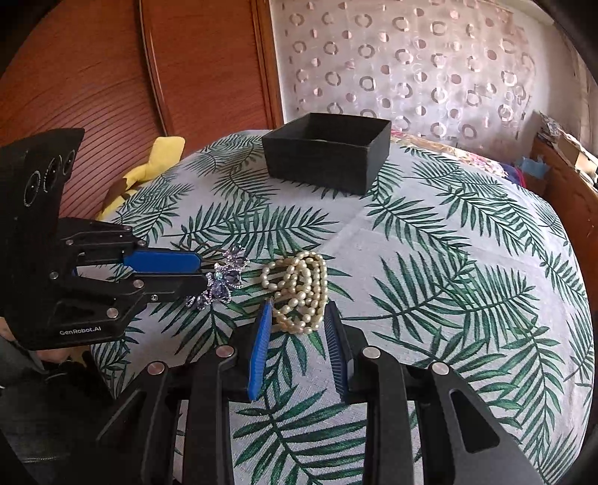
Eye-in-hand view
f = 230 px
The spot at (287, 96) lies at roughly 1.981 m from the camera.
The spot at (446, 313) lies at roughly 0.131 m from the camera.
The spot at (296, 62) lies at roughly 1.663 m from the camera.
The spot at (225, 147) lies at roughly 0.407 m from the camera.
